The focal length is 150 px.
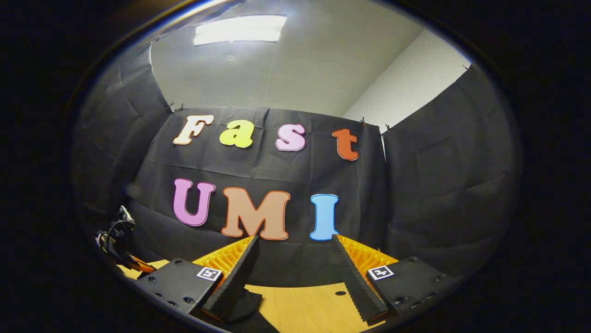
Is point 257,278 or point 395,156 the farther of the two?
point 395,156

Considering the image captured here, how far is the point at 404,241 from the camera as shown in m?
0.673

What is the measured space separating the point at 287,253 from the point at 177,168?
853mm

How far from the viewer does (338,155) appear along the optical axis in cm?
93.3

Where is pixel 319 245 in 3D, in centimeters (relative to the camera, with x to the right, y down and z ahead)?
(14.7, 38.0, 72.2)

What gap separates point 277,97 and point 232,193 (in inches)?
77.36

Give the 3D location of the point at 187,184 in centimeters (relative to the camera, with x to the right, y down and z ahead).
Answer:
(-60.3, 2.2, 73.1)

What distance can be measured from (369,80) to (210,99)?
8.020ft

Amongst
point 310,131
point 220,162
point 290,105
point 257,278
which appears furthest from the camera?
point 290,105

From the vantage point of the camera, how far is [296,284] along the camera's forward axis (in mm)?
630

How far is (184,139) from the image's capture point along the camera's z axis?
803mm

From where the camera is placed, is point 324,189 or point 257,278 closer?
point 257,278

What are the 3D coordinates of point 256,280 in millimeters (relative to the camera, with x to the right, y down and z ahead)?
(-180, 586, 613)

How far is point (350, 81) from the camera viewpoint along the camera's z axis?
1.619 metres

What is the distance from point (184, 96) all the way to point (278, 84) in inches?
60.58

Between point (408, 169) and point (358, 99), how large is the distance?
180.3cm

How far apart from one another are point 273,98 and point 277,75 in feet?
1.588

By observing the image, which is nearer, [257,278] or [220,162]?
[257,278]

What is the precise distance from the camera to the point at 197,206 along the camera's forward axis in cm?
71.5

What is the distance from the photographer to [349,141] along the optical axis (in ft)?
3.249

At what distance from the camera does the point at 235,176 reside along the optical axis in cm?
80.2

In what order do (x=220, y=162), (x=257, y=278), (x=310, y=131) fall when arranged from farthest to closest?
(x=310, y=131)
(x=220, y=162)
(x=257, y=278)

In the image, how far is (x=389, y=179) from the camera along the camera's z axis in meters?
0.961
